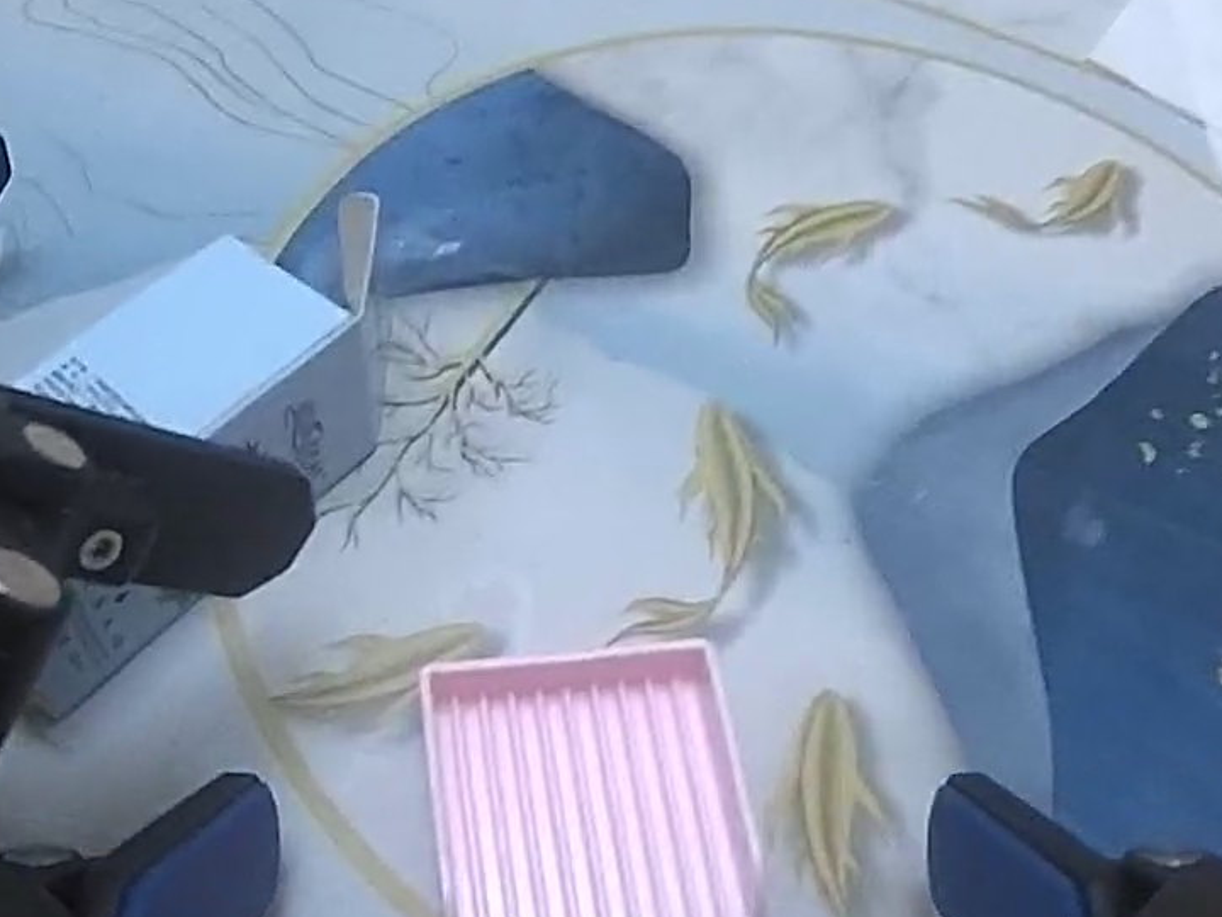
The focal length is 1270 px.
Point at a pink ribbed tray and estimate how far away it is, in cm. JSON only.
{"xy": [584, 781], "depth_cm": 17.5}
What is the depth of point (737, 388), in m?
0.225
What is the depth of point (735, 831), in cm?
17.2
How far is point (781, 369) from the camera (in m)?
0.229
